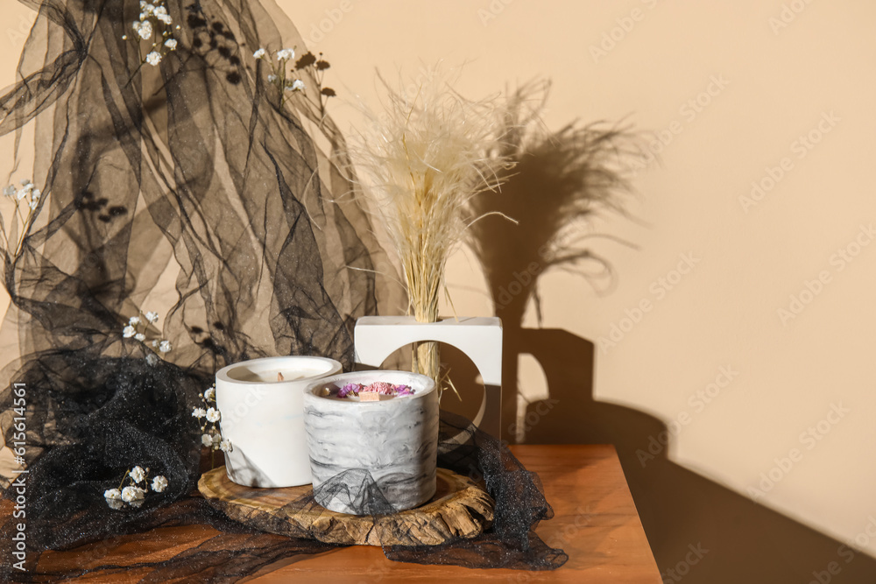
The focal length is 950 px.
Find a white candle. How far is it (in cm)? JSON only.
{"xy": [268, 418], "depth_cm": 63.2}
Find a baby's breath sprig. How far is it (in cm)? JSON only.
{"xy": [210, 423], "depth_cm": 71.5}
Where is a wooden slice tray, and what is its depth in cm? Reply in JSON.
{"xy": [353, 529], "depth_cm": 59.4}
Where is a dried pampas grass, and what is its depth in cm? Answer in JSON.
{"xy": [427, 181], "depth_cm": 68.3}
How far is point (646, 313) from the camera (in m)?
0.798
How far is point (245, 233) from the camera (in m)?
0.741
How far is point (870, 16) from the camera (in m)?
0.760
